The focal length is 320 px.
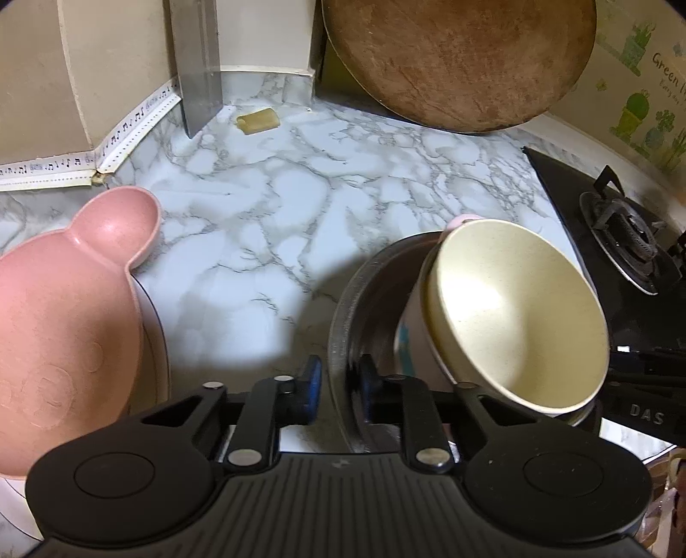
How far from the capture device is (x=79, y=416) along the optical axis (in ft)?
0.455

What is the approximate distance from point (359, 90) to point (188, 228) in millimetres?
366

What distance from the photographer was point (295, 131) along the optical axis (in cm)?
36.8

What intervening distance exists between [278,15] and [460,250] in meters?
0.376

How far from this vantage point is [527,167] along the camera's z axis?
0.432 meters

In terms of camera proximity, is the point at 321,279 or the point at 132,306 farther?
the point at 321,279

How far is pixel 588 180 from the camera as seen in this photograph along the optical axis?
1.512 feet

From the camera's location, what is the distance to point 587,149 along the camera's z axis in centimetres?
51.2

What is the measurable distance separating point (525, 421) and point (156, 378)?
175mm

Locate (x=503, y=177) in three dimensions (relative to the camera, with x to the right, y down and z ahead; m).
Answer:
(0.232, -0.151, 0.392)

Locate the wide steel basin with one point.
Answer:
(343,309)

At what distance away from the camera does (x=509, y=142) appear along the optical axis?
18.56 inches

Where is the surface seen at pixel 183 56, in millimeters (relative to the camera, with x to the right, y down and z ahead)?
(-173, -254, 258)

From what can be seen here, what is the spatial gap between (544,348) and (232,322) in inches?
8.32

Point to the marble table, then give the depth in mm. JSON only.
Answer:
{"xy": [266, 223], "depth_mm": 275}

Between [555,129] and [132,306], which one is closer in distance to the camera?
[132,306]

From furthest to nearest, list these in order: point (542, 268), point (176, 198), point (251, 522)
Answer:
point (176, 198) → point (542, 268) → point (251, 522)

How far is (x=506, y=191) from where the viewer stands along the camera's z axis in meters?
0.372

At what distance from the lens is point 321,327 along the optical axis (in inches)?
8.96
